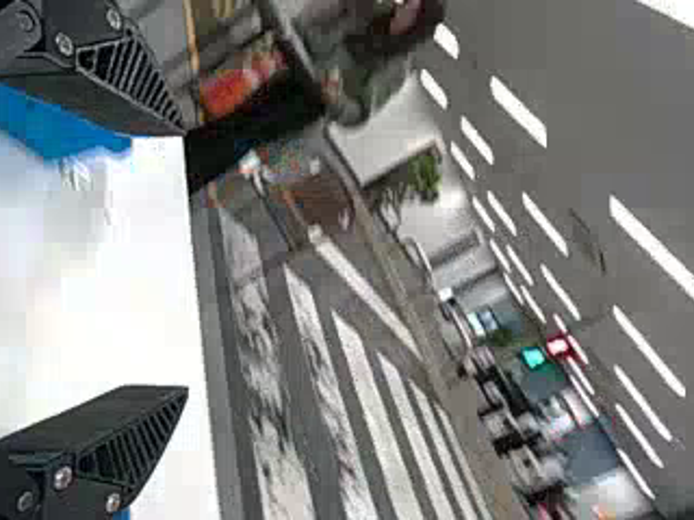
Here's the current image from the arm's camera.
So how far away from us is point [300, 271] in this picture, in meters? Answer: 3.719 meters
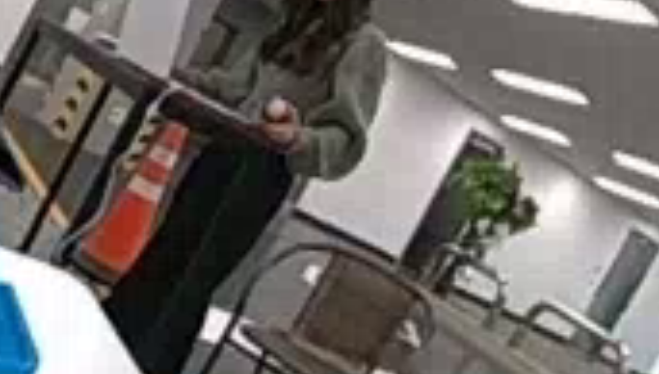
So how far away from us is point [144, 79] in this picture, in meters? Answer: 1.809 meters
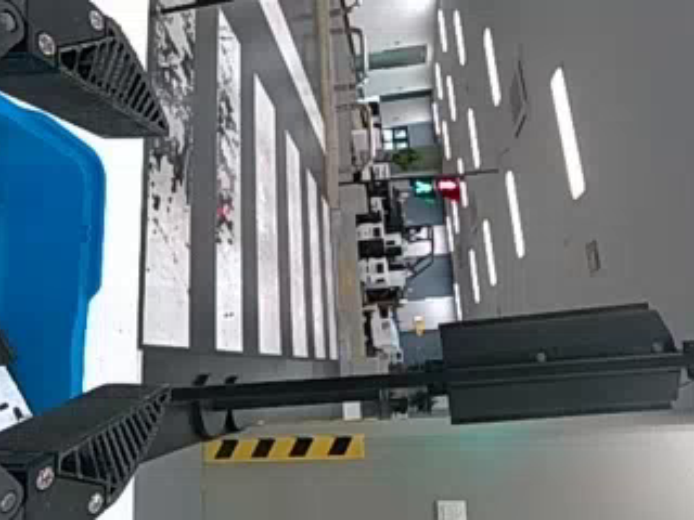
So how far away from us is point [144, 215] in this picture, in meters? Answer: 1.972 meters
